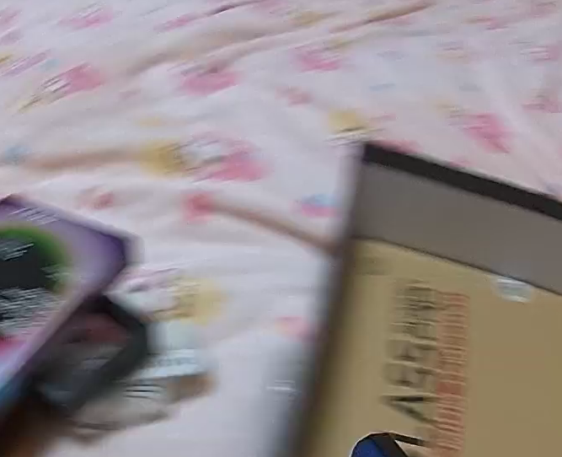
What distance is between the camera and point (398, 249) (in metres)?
0.376

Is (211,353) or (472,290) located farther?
(472,290)

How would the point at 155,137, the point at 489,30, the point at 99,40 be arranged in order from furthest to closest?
the point at 489,30
the point at 99,40
the point at 155,137

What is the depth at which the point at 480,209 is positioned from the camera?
0.339 m

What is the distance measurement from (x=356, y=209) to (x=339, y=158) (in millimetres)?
124

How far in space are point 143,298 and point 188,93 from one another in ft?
0.887

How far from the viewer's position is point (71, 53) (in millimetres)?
578

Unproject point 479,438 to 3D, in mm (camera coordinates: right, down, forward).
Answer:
(123, 114, 271)

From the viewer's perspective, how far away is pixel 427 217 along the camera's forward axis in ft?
1.161

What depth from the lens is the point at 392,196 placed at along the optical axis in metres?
0.351

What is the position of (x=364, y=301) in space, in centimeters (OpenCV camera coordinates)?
(5.6, 4.6, 33.7)

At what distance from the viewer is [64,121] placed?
18.02 inches

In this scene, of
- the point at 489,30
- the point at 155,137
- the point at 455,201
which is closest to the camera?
the point at 455,201

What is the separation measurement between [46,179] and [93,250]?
0.618 feet

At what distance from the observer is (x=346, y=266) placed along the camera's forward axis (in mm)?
358

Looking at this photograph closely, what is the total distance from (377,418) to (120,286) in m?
0.189

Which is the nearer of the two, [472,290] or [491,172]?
[472,290]

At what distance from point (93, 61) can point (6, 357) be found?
413 millimetres

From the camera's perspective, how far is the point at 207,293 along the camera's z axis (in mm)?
343

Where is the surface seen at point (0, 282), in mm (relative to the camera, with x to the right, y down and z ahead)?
(-144, 26, 240)

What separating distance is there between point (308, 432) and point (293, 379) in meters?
0.045

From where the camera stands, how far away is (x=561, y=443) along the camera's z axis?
269 millimetres

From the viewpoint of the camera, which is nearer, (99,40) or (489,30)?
(99,40)
